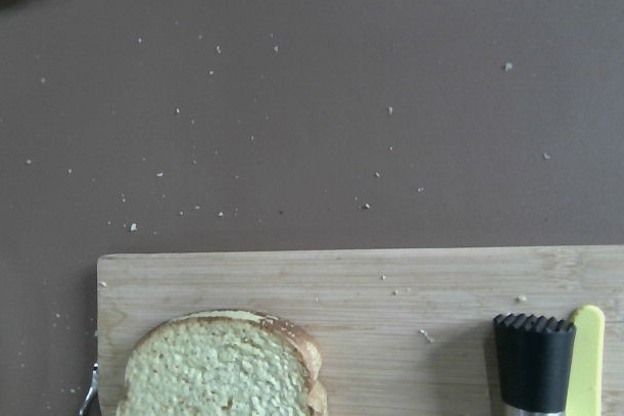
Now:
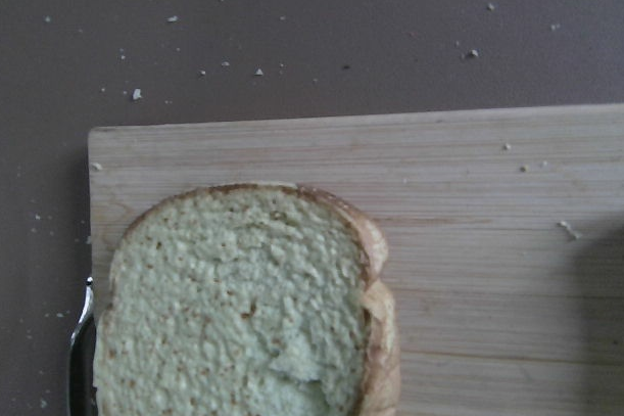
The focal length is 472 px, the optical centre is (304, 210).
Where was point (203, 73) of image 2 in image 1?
[181, 213]
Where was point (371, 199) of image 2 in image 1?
[294, 312]
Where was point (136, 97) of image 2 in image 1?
[132, 229]
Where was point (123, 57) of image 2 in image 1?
[123, 200]
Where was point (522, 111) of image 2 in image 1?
[393, 253]
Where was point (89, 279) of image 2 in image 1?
[95, 365]
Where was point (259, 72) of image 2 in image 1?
[221, 214]
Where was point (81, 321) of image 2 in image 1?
[88, 397]
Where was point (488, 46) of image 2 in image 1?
[376, 201]
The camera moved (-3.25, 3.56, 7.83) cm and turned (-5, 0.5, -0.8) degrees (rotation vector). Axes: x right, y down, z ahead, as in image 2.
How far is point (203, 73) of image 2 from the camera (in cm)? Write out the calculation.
Match in image 1: (181, 213)
Lens distortion: small
Without the rotation = (181, 213) rotated by (5, -0.5, 0.8) degrees = (176, 170)
Shift in y = 170 − 73 = 97 px
Pixels from centre = 170 − 210 = -40 px
Depth = (focal length × move down − pixels from centre × move ahead) / shift = (472 × 3.56 − (-40) × 7.83) / 97 = (1680.32 − (-313.2)) / 97 = 1993.52 / 97 = 20.6 cm
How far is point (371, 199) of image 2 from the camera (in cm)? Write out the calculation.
Match in image 1: (294, 312)
Lens distortion: small
Without the rotation = (294, 312) rotated by (5, -0.5, 0.8) degrees = (289, 269)
Shift in x = 289 − 371 = -82 px
Pixels from centre = 289 − 304 = -15 px
Depth = (focal length × move right − pixels from centre × move ahead) / shift = (472 × (-3.25) − (-15) × 7.83) / (-82) = (-1534 − (-117.45)) / (-82) = -1416.55 / (-82) = 17.3 cm
